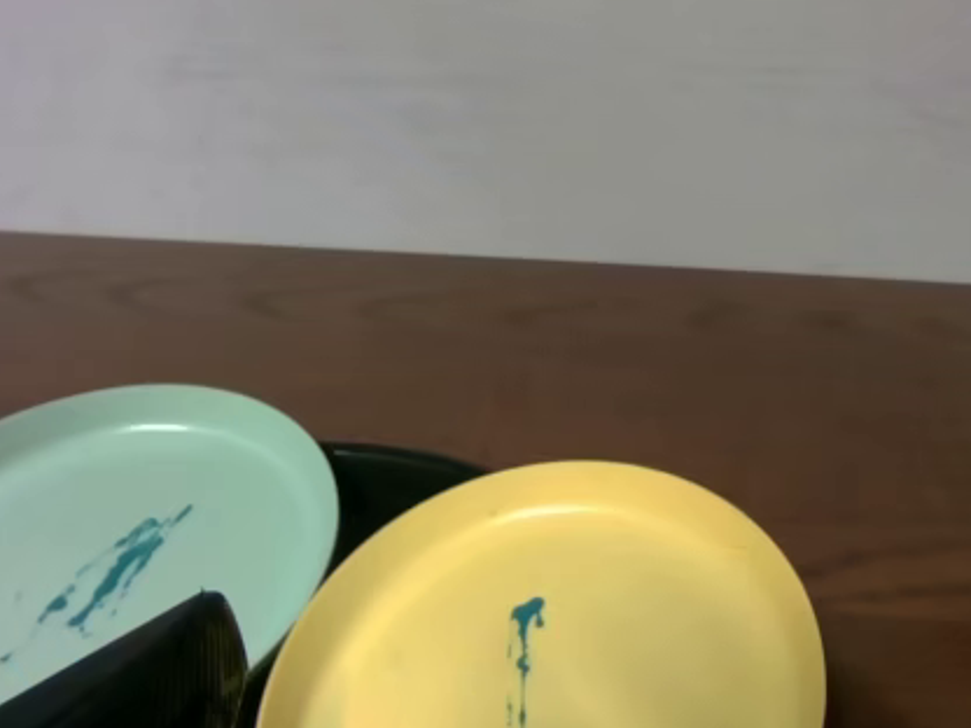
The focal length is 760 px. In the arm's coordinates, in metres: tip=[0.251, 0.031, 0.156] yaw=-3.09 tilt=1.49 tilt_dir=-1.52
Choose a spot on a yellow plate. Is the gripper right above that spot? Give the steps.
Yellow plate: at (559, 638)
Where the gripper would land: below the image
Offset right in the image ≈ -0.011 m
Offset up in the image ≈ 0.121 m
Image right, in the arm's axes = (cos(yaw), sin(yaw)) = (cos(-3.09), sin(-3.09)) = (-0.999, -0.052)
Image up, in the arm's axes = (-sin(yaw), cos(yaw)) = (0.052, -0.999)
Move = offset right * image right + offset up * image up = -0.011 * (-0.999, -0.052) + 0.121 * (0.052, -0.999) = (0.017, -0.120) m
Target = tip + move = (0.251, 0.031) + (0.017, -0.120) = (0.268, -0.089) m
Distance to move = sqrt(0.017^2 + (-0.120)^2) = 0.121 m
Lined up (within 0.02 m)? 0.121 >= 0.02, so no
